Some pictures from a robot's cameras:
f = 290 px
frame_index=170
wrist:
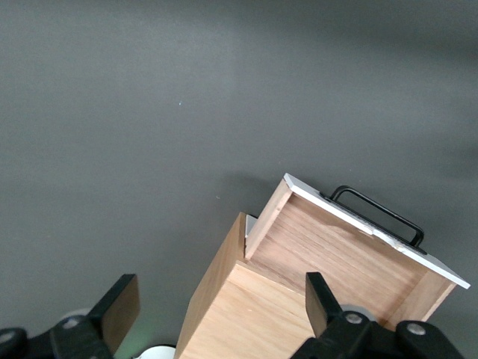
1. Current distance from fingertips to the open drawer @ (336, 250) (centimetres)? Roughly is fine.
38 centimeters
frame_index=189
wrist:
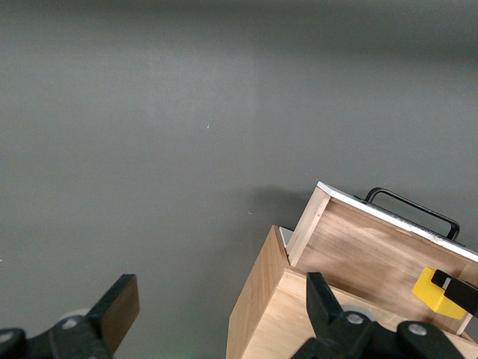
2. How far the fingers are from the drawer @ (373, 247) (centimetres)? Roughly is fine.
43 centimeters
